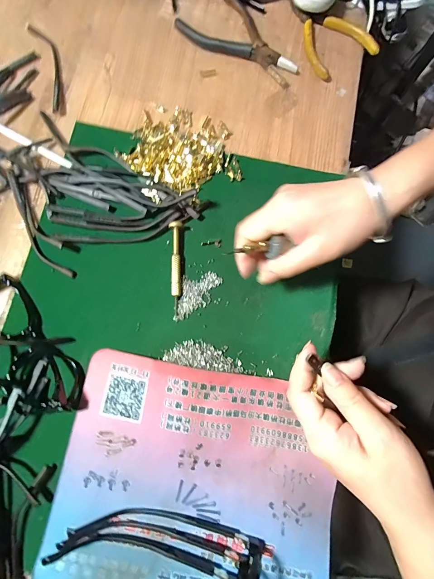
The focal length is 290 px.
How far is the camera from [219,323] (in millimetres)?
292

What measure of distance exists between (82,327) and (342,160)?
0.329m

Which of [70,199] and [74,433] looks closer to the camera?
[74,433]

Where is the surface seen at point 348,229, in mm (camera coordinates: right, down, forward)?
(91, -42, 203)

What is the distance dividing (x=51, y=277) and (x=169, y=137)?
0.640ft

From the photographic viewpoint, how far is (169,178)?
312 millimetres

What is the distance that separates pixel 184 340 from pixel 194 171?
17.9cm

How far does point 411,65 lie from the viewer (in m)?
0.928

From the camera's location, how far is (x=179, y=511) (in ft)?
0.836

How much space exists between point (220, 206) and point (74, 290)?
0.568 feet

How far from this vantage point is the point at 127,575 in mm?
244

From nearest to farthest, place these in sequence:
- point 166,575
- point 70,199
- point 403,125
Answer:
point 166,575 < point 70,199 < point 403,125

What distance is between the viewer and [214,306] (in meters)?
0.295

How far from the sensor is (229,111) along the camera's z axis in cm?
34.0

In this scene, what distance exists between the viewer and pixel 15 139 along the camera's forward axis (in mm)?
323

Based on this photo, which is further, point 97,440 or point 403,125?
point 403,125

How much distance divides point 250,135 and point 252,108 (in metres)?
0.037

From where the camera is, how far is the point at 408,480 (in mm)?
177

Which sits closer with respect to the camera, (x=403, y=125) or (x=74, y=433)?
(x=74, y=433)

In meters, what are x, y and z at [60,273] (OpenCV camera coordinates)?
(-0.159, -0.016, 0.298)

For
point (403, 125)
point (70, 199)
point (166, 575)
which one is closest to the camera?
point (166, 575)

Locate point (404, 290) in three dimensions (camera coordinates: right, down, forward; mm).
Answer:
(273, 1, 428)

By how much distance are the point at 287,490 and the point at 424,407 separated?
170 millimetres
